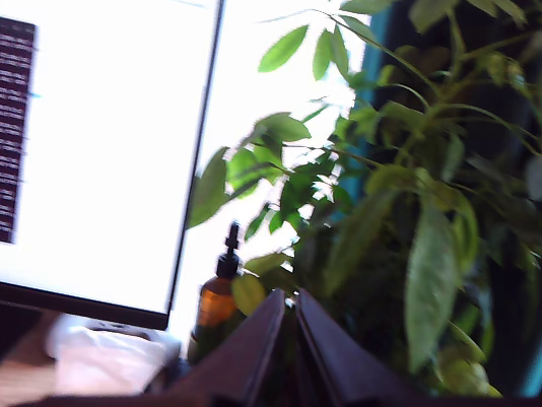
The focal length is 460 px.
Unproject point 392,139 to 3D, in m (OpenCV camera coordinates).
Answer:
(0.128, -0.068, 0.485)

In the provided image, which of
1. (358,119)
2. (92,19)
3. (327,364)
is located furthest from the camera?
(358,119)

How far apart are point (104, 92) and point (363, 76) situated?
0.937 ft

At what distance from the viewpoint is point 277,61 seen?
518mm

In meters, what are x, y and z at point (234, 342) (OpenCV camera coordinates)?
(-0.008, 0.029, 0.097)

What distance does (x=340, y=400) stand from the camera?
7.6 centimetres

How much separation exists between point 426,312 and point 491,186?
0.251m

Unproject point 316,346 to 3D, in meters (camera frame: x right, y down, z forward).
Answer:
(0.009, 0.030, 0.095)

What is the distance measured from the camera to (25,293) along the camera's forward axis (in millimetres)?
460

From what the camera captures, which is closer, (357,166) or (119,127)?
(119,127)

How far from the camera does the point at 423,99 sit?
468 millimetres

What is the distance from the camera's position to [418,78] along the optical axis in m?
0.490

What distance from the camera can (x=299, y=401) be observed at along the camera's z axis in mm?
513

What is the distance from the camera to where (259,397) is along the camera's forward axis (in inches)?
3.39

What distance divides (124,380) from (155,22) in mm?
354

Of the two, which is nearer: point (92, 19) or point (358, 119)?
point (92, 19)

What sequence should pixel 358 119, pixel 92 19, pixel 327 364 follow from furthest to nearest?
pixel 358 119
pixel 92 19
pixel 327 364

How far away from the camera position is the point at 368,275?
420 mm

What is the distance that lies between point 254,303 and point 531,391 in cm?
35.7

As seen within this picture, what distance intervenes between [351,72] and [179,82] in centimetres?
21.5

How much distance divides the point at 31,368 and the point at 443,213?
0.493 m

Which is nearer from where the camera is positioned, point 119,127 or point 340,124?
point 119,127

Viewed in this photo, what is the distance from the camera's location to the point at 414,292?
0.740 feet
